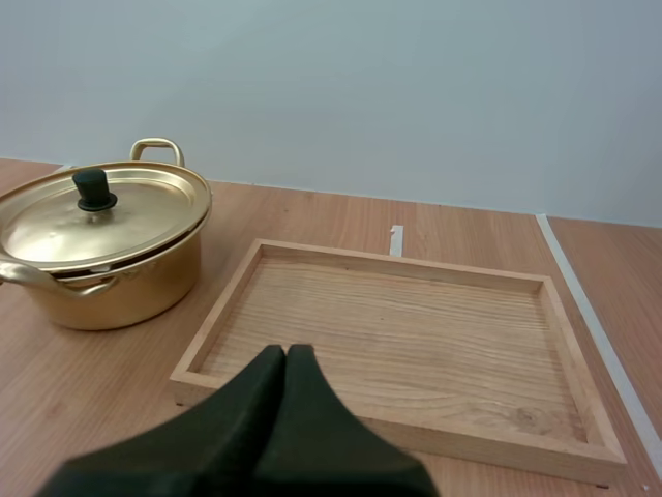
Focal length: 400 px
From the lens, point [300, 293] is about 337 mm away.
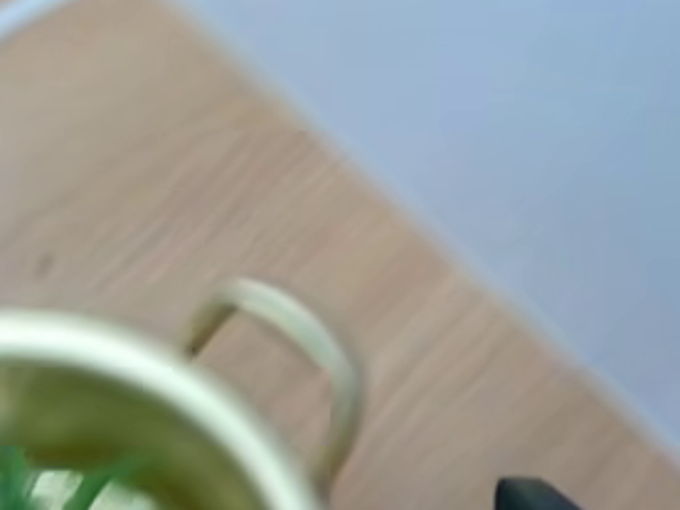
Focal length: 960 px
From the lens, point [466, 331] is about 351 mm away.
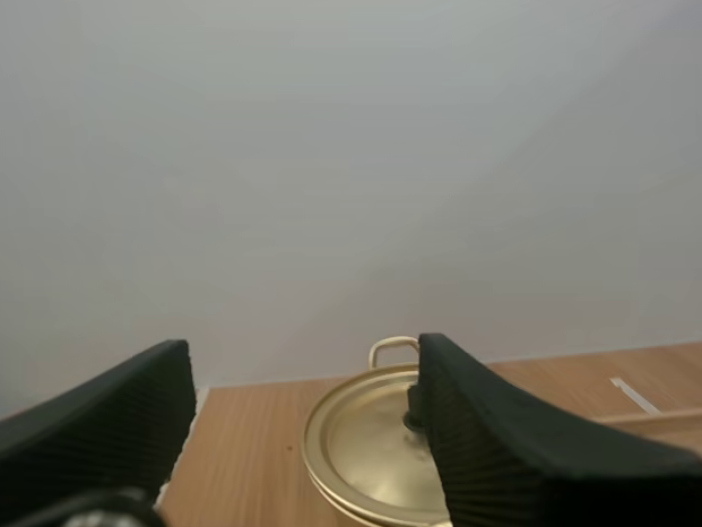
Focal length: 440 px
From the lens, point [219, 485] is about 365 mm away.
